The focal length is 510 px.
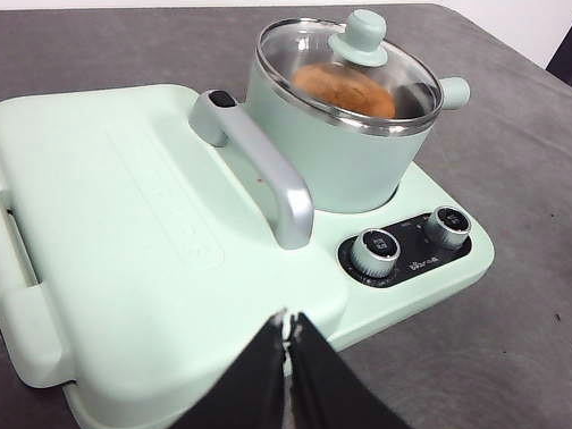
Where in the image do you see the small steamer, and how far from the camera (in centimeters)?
(338, 139), 37.1 centimeters

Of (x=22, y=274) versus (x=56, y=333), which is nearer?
(x=56, y=333)

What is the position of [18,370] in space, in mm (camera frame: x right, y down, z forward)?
(-135, 79, 264)

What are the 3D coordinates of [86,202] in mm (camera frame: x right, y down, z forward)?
(-123, -7, 320)

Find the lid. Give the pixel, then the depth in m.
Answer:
[347, 69], 0.418 m

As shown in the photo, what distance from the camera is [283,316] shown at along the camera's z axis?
11.7 centimetres

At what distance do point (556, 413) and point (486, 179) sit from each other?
0.29 metres

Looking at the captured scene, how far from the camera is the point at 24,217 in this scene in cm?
30.9

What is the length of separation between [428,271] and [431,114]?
4.73 inches

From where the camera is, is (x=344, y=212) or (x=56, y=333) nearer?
(x=56, y=333)

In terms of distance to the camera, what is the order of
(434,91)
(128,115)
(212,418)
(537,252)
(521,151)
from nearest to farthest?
(212,418)
(128,115)
(434,91)
(537,252)
(521,151)

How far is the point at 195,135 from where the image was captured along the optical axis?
39.6 cm

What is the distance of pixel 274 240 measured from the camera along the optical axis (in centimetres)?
33.6

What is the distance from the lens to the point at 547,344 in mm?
452

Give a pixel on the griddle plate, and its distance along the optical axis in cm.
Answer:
(133, 229), 31.3 cm

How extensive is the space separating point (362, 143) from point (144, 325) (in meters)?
0.20

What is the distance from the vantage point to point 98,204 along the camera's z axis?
0.32 metres

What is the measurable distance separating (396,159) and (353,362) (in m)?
0.16

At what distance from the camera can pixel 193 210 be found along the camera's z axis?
337 millimetres

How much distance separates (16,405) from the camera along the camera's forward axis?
1.018 ft
